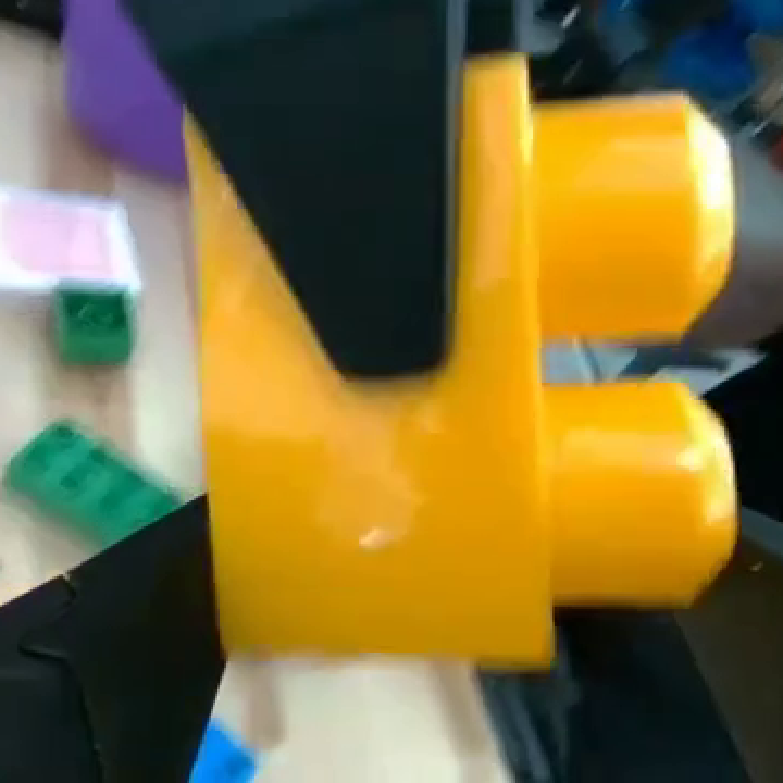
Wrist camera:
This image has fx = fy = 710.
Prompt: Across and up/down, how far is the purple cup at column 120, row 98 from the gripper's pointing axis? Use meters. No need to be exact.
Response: left by 0.17 m / up by 0.08 m

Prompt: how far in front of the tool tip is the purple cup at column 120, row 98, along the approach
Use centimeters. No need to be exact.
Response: approx. 33 cm

